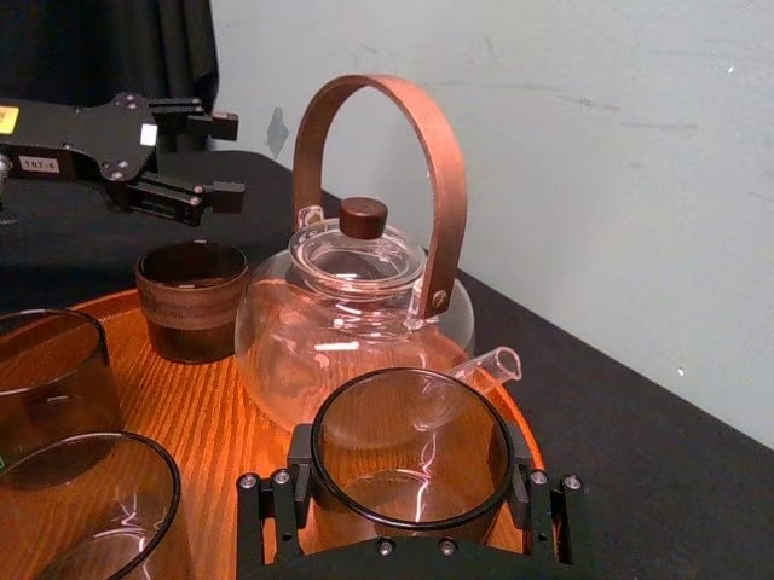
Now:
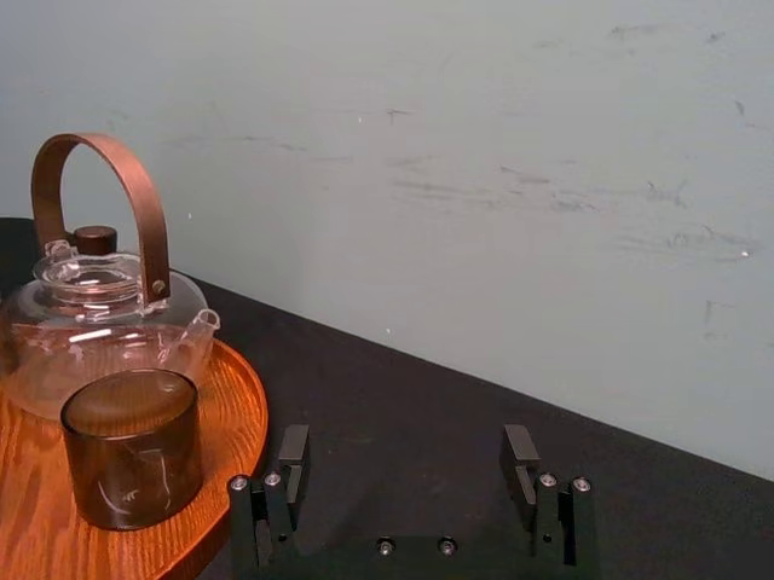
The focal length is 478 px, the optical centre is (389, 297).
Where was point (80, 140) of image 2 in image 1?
[370, 84]
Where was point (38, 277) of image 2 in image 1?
[291, 253]
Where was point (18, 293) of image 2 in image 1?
[268, 264]
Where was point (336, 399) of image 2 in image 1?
[621, 474]
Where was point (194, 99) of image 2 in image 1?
[464, 34]
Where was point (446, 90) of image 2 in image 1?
out of view
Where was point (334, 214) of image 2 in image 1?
[638, 204]
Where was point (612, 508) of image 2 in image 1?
out of view
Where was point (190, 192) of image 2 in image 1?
hidden
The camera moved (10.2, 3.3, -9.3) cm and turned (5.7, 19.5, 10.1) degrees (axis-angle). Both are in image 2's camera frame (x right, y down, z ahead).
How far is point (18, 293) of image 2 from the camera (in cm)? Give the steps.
In image 1: (268, 264)
Lens distortion: small
Corrected for the turn = (268, 264) rotated by (-5.7, -19.5, -10.1) degrees = (71, 352)
Parallax in y = 352 - 293 = 59 px
Pixels from centre = 352 - 297 = 55 px
Depth = (focal length * move down - pixels from centre * move ahead) / parallax = (478 * 3.3 - 55 * (-9.3)) / 59 = (1577.4 - (-511.5)) / 59 = 2088.9 / 59 = 35.4 cm
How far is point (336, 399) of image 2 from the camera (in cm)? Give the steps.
In image 1: (621, 474)
Lens distortion: small
Corrected for the turn = (621, 474) rotated by (-5.7, -19.5, -10.1) degrees = (476, 481)
Parallax in x = 476 - 336 = 140 px
Pixels from centre = 476 - 389 = 87 px
Depth = (focal length * move right - pixels from centre * move ahead) / parallax = (478 * 10.2 - 87 * (-9.3)) / 140 = (4875.6 - (-809.1)) / 140 = 5684.7 / 140 = 40.6 cm
